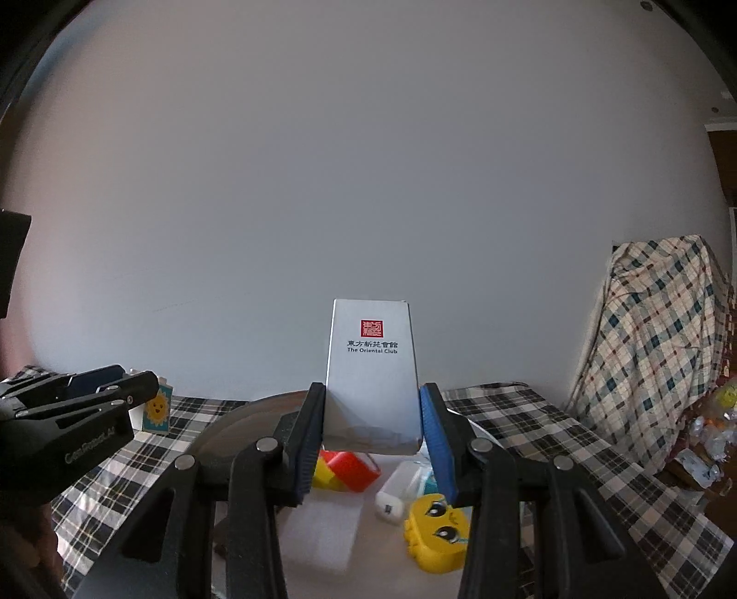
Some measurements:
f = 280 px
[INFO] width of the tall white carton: 4.0 centimeters
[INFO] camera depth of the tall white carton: 12.4 centimeters
